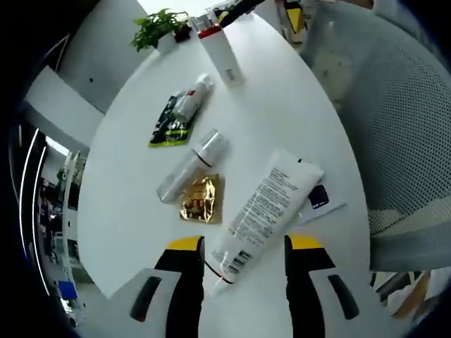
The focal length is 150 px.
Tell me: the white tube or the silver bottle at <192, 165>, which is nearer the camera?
The white tube sits closer.
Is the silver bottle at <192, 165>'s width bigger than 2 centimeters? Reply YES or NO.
YES.
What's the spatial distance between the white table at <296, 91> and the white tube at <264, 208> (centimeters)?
Approximately 19.1 centimeters.
